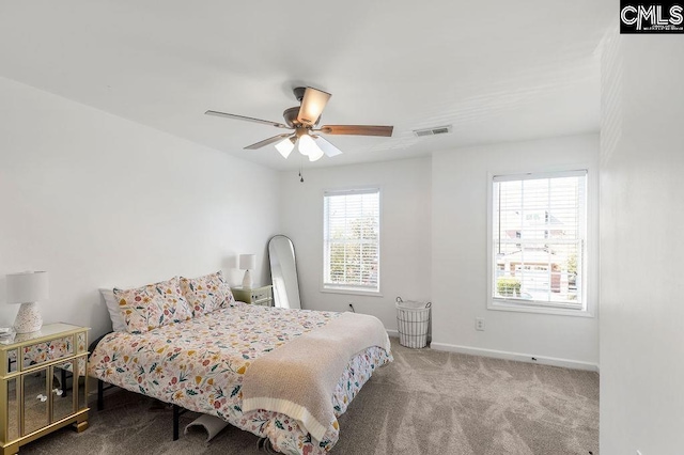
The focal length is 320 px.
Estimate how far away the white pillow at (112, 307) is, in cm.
278.1
